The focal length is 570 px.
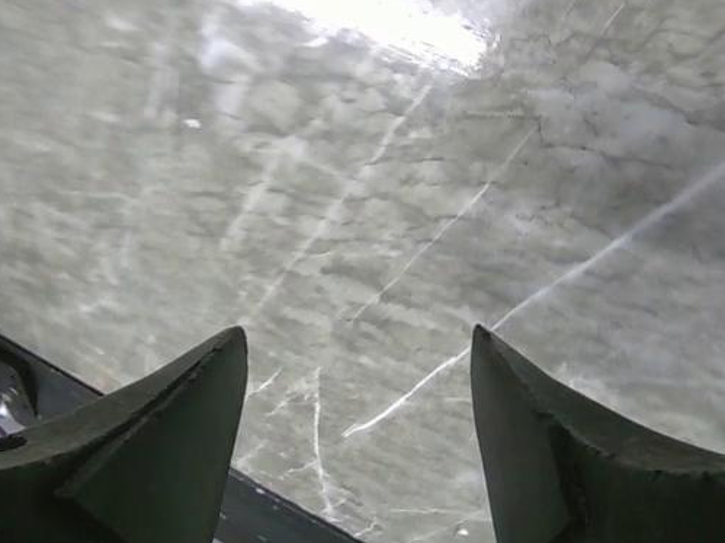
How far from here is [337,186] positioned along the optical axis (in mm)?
209

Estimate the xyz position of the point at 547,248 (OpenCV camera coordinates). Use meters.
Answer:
(0.060, -0.007, 0.184)

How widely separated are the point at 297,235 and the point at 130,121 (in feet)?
0.279

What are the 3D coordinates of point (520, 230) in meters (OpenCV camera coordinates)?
(0.052, -0.013, 0.185)

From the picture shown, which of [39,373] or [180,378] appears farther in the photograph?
[39,373]

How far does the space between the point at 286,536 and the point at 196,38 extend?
0.341m

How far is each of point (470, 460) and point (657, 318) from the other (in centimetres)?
12.2

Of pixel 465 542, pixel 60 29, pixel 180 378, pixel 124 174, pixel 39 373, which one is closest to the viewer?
pixel 180 378

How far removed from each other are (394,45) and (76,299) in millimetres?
273

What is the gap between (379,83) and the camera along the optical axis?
177 millimetres

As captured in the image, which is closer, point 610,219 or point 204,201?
point 610,219

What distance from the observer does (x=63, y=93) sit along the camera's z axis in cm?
24.8

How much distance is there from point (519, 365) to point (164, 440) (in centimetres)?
6.7

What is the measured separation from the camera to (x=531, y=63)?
0.154 meters

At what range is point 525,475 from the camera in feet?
0.300

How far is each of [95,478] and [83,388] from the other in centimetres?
39.8

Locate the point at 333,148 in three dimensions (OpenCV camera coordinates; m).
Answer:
(-0.010, -0.043, 0.200)

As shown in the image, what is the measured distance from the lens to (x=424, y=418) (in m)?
0.263

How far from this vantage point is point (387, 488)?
1.031ft

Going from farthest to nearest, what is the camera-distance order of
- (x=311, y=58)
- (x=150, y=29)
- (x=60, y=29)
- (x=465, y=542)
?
(x=465, y=542) > (x=60, y=29) > (x=150, y=29) > (x=311, y=58)

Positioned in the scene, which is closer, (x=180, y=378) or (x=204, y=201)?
(x=180, y=378)

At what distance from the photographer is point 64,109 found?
9.96 inches

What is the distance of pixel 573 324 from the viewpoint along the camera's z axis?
196 millimetres
